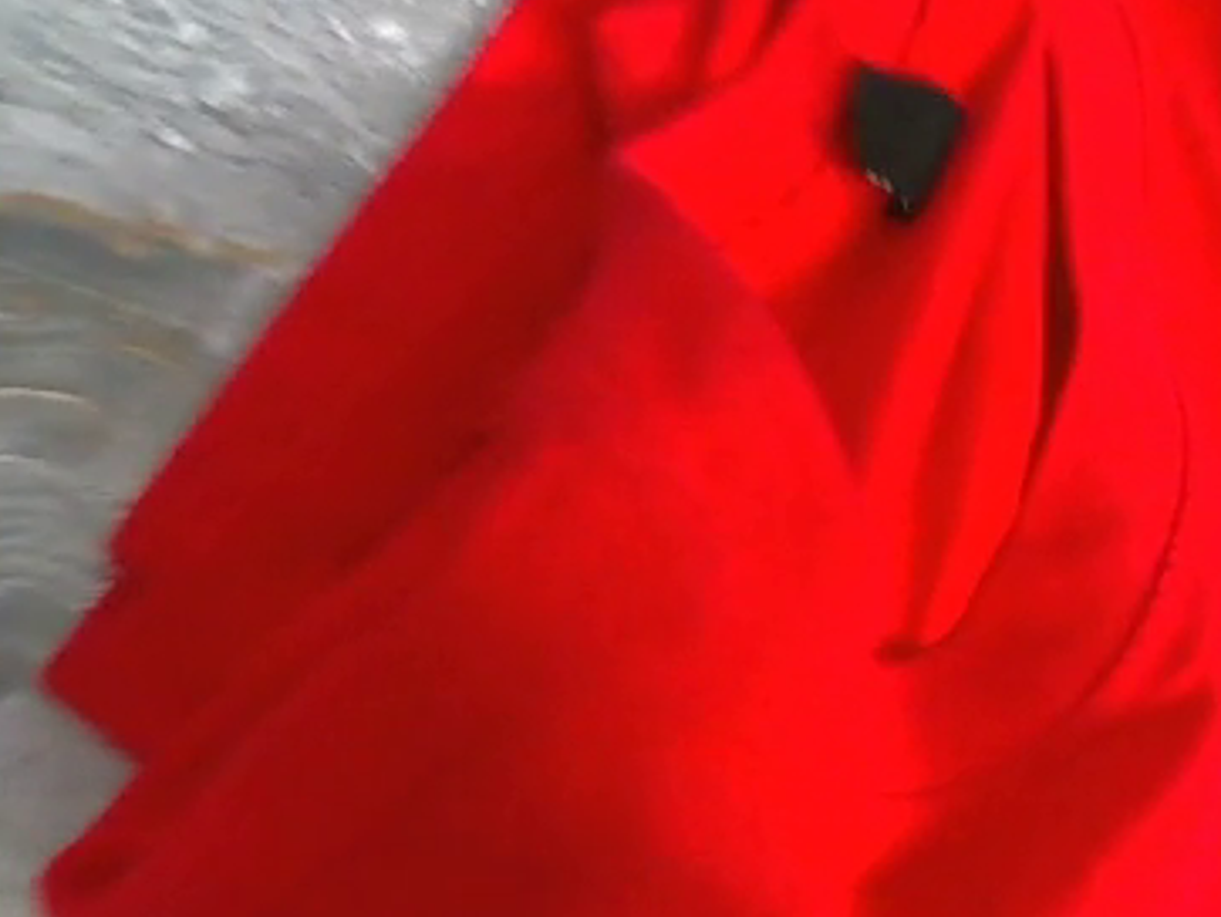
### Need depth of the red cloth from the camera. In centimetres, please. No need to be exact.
14 cm

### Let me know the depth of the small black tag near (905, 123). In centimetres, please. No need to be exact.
16 cm

